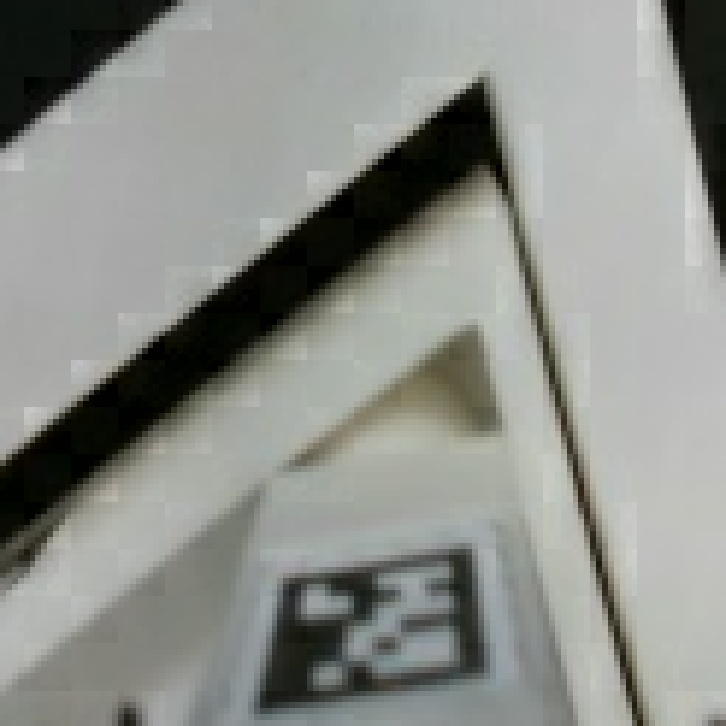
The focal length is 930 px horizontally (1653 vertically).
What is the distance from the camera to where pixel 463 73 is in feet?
0.372

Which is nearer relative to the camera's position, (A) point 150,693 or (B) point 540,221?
(B) point 540,221

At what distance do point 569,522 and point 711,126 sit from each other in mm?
47

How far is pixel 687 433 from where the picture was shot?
117mm

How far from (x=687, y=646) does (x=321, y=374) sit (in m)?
0.052

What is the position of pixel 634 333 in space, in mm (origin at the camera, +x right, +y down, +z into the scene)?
(34, -2, 115)

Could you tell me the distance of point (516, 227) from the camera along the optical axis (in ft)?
0.381

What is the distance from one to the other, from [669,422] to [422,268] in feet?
0.108

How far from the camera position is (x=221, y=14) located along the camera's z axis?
114mm

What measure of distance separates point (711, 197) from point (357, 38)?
61 mm

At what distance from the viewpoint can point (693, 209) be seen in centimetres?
11.3

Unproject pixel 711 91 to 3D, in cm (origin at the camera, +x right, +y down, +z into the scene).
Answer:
(5.2, -2.3, 13.9)

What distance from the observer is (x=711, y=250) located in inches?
4.47

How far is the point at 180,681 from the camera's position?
0.141 m

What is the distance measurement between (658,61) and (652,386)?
0.022m

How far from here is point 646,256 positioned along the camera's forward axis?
114mm

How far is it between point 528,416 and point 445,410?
1.5 centimetres

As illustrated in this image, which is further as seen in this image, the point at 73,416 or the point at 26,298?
the point at 73,416

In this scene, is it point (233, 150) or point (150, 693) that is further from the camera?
point (150, 693)

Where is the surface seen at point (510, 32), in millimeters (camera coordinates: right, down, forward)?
(18, -23, 113)

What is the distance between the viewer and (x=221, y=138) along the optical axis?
0.381ft
